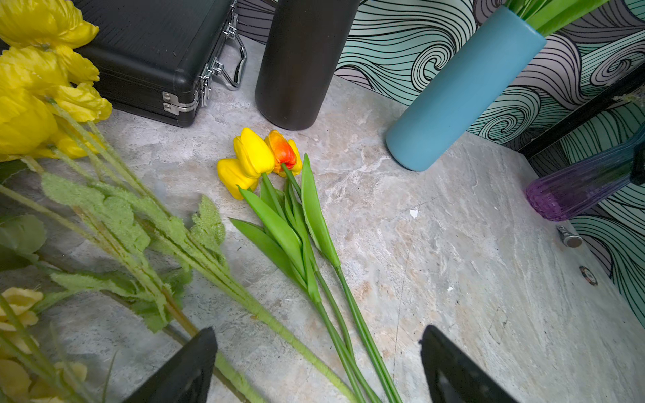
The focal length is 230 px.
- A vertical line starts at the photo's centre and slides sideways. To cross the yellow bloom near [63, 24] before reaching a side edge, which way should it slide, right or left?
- left
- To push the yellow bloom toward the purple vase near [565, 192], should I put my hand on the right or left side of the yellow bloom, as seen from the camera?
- left
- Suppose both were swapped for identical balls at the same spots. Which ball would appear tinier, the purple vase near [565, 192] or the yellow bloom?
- the purple vase
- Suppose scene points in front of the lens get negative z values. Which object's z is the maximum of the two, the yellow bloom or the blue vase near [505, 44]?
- the yellow bloom
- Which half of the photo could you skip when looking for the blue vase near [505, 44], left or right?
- left
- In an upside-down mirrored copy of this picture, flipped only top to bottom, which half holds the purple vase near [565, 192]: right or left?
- right
